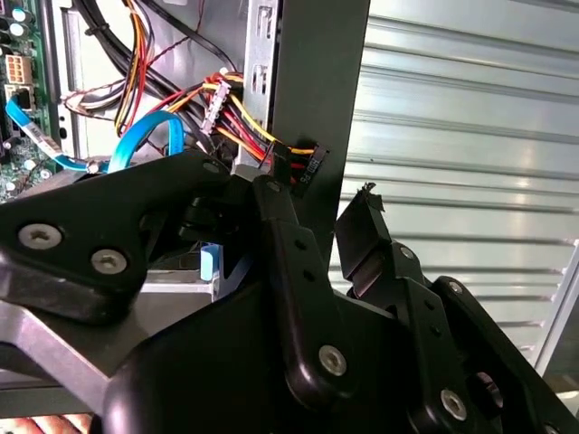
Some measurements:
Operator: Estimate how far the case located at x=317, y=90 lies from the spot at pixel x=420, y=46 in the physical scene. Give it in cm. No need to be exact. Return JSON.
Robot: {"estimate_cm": 23}
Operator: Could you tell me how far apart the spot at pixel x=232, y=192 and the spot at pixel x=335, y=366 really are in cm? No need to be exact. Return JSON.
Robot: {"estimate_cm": 6}
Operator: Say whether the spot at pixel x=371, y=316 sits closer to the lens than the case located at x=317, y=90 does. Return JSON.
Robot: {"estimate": true}
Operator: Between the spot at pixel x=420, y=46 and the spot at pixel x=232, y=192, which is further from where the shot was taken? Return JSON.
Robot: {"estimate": "spot at pixel x=420, y=46"}
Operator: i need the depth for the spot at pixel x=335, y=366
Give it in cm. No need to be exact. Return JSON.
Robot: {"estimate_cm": 6}
